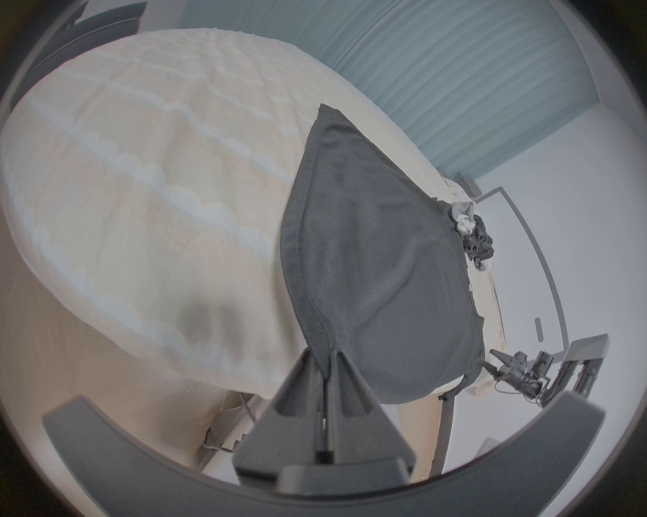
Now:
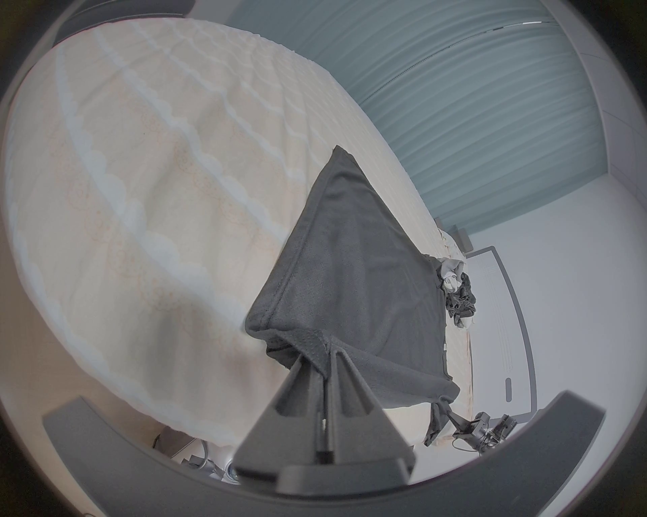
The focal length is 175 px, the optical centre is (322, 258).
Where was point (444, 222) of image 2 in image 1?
[447, 171]
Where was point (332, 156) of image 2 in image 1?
[319, 114]
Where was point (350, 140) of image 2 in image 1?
[333, 99]
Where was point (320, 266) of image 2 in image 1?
[332, 200]
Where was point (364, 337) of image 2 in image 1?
[389, 265]
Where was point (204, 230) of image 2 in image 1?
[219, 179]
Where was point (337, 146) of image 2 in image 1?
[322, 105]
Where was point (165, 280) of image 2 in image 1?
[190, 221]
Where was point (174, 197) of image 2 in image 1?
[186, 158]
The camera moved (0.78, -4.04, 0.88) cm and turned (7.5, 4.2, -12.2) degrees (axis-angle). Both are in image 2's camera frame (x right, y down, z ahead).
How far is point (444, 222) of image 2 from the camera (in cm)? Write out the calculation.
In image 1: (447, 171)
Lens distortion: too large to triangulate
Depth by eye: about 165.6 cm
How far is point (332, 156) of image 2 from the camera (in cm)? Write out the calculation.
In image 1: (319, 114)
Lens distortion: too large to triangulate
Depth by eye: about 26.9 cm
